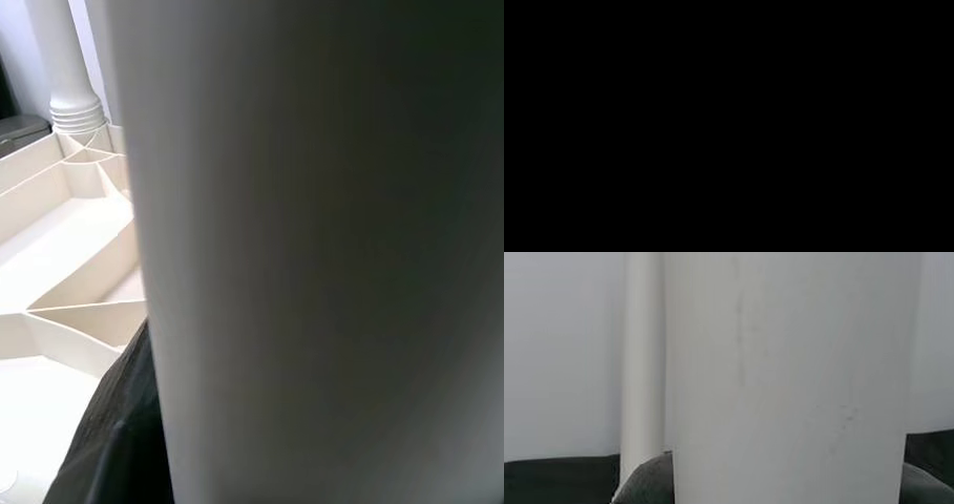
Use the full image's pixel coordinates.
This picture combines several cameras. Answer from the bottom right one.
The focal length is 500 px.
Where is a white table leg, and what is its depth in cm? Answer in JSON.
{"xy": [788, 397], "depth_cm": 5.8}
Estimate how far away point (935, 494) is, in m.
0.07
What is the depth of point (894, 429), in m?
0.06
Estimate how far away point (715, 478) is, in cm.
6.4
